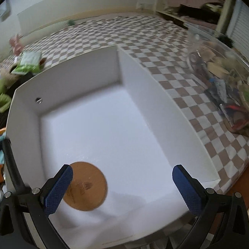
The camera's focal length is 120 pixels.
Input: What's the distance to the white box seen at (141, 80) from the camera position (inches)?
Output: It's 7.7in away.
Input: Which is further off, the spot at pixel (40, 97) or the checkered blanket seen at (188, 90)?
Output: The checkered blanket seen at (188, 90) lies farther out.
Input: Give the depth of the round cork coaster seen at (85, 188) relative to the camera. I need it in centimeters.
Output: 18.1cm.
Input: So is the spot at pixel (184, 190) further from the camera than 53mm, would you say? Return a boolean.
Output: True
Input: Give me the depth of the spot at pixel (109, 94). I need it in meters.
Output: The camera is 0.294m from the spot at pixel (109, 94).
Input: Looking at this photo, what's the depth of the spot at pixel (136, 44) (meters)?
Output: Estimated at 0.460m.
